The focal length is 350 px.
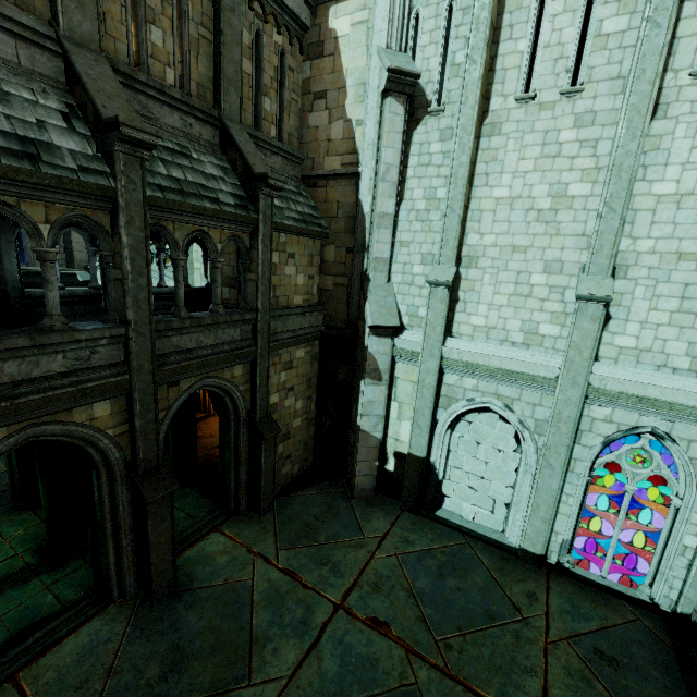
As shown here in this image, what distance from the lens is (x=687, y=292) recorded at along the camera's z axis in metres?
7.27

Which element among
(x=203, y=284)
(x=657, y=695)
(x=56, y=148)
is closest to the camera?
(x=56, y=148)

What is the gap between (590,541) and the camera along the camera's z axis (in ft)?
29.9

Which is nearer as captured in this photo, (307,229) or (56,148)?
(56,148)

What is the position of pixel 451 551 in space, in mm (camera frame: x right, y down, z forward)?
(2810, 5546, 9516)

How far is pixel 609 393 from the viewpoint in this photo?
7.88m

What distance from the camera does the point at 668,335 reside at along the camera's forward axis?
749 cm

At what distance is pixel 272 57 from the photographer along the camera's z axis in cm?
966

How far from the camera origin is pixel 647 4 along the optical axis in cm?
668

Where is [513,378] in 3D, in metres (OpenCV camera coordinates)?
(4.18, 0.76, 8.83)

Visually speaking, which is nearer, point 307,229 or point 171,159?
point 171,159

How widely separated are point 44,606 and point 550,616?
11091 millimetres

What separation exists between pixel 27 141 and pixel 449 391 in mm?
9893

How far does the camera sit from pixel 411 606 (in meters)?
7.89

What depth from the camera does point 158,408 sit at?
697cm

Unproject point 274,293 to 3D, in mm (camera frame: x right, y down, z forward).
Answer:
(-2048, -1533, 9711)

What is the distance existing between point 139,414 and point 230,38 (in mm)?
8753

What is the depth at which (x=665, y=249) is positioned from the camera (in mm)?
7379

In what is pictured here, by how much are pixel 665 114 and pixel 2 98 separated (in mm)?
11758

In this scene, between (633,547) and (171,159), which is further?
(633,547)

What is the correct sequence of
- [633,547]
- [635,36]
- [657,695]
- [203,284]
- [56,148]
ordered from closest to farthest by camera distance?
[56,148], [657,695], [635,36], [633,547], [203,284]

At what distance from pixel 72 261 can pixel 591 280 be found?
2563cm

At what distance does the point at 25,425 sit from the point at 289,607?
623cm
